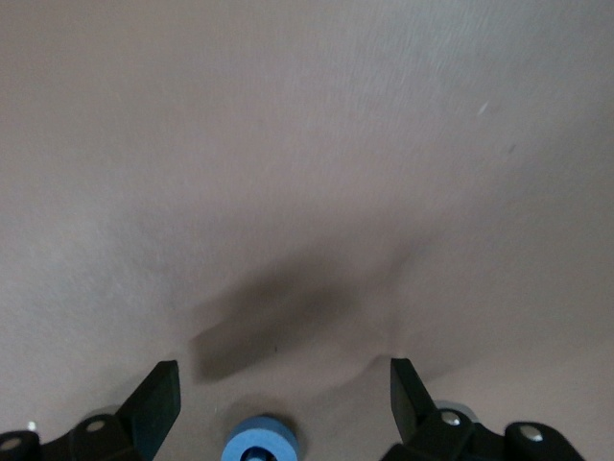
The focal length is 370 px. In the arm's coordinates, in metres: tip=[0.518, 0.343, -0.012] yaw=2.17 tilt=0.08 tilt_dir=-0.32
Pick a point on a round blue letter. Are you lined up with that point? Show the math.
Round blue letter: at (261, 444)
Going straight down, the gripper lands at: (284, 367)
Offset right in the image ≈ -0.009 m
Offset up in the image ≈ -0.028 m
Image right, in the arm's axes = (cos(yaw), sin(yaw)) = (cos(2.17), sin(2.17)) = (-0.564, 0.826)
Image up, in the arm's axes = (-sin(yaw), cos(yaw)) = (-0.826, -0.564)
Move = offset right · image right + offset up · image up = -0.009 · (-0.564, 0.826) + (-0.028) · (-0.826, -0.564) = (0.028, 0.008) m
Target = tip + move = (0.518, 0.343) + (0.028, 0.008) = (0.546, 0.351) m
Distance to move = √(0.028² + 0.008²) = 0.029 m
Lined up (within 0.02 m)? 0.029 ≥ 0.02, so no
